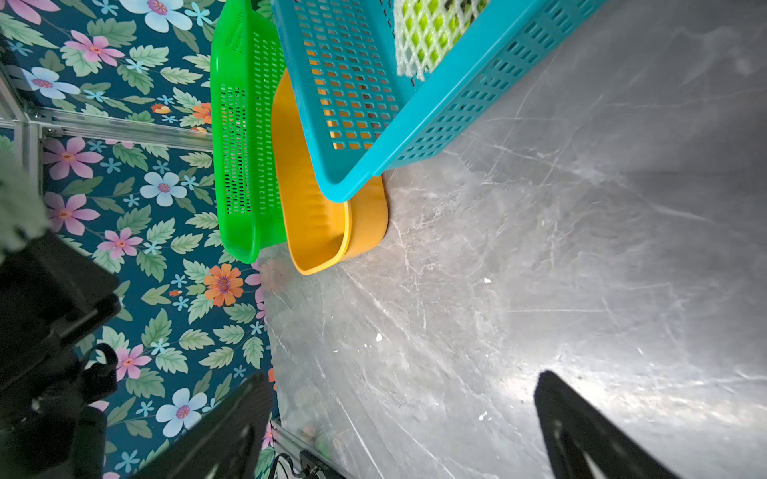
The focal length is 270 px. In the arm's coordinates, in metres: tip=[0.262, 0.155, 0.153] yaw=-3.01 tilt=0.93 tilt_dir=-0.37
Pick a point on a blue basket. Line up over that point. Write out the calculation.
Blue basket: at (419, 112)
Going straight down, the gripper lands at: (554, 302)
Gap right in the image ≈ -0.030 m
Gap up in the image ≈ 0.106 m
Image right, in the arm's axes = (cos(yaw), sin(yaw)) = (cos(-3.01), sin(-3.01)) = (-0.991, -0.131)
Image up, in the arm's axes = (-sin(yaw), cos(yaw)) = (0.131, -0.991)
Move = gap right × image right + gap up × image up = -0.030 × (-0.991, -0.131) + 0.106 × (0.131, -0.991) = (0.044, -0.101) m
New position = tip + move = (0.262, 0.155) + (0.044, -0.101) = (0.306, 0.054) m
Distance to move = √(0.044² + (-0.101)²) = 0.110 m
Lined up before the move (within 0.02 m)? 0.110 ≥ 0.02, so no
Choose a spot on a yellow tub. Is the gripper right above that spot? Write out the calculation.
Yellow tub: at (331, 230)
Going straight down, the gripper lands at: (554, 302)
Gap right in the image ≈ -0.300 m
Gap up in the image ≈ 0.035 m
Image right, in the arm's axes = (cos(yaw), sin(yaw)) = (cos(-3.01), sin(-3.01)) = (-0.991, -0.131)
Image up, in the arm's axes = (-sin(yaw), cos(yaw)) = (0.131, -0.991)
Move = gap right × image right + gap up × image up = -0.300 × (-0.991, -0.131) + 0.035 × (0.131, -0.991) = (0.302, 0.005) m
New position = tip + move = (0.262, 0.155) + (0.302, 0.005) = (0.564, 0.160) m
Distance to move = √(0.302² + 0.005²) = 0.302 m
Lined up (within 0.02 m)? 0.302 ≥ 0.02, so no
